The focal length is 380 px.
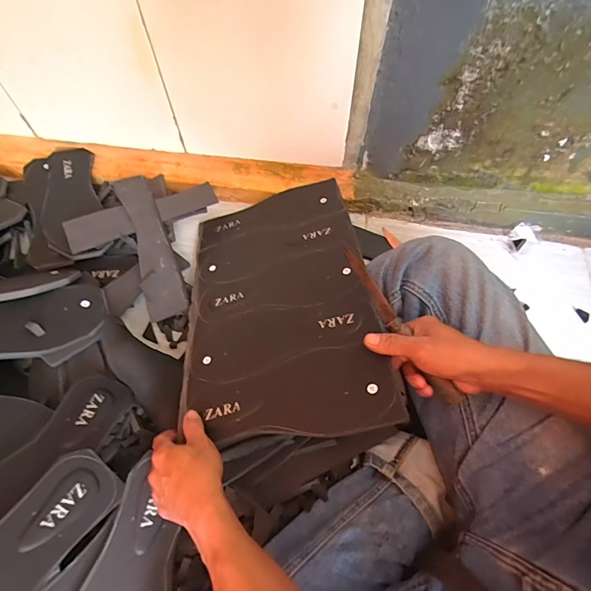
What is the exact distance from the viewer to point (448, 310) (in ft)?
1.436

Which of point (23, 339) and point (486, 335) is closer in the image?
point (486, 335)

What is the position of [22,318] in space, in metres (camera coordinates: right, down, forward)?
(-0.364, 0.030, 0.500)

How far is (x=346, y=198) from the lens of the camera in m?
0.703

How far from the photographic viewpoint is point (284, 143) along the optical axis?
666 millimetres

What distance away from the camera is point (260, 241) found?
615mm

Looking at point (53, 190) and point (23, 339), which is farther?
point (53, 190)

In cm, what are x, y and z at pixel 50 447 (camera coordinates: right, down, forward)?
(-28.1, 17.5, 43.2)

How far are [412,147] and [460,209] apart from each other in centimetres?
14.6

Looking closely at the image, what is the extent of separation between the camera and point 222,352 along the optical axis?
49.8 centimetres

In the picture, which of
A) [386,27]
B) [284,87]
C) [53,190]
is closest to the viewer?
[386,27]

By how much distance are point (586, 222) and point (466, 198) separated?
21.2 cm

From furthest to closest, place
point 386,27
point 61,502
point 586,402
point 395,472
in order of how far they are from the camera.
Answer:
point 386,27
point 395,472
point 61,502
point 586,402

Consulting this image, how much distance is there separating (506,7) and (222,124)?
0.432 meters

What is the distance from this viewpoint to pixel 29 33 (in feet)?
1.928

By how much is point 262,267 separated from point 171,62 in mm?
338

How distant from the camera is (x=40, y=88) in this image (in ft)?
2.159

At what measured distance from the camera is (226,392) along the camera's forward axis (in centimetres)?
46.0

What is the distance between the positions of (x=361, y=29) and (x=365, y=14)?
17 millimetres

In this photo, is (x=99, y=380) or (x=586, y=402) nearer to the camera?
(x=586, y=402)

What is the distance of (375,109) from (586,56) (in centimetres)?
27.5

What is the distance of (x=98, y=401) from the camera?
488 mm

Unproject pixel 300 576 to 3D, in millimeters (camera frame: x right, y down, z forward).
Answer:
(5, 275, 368)
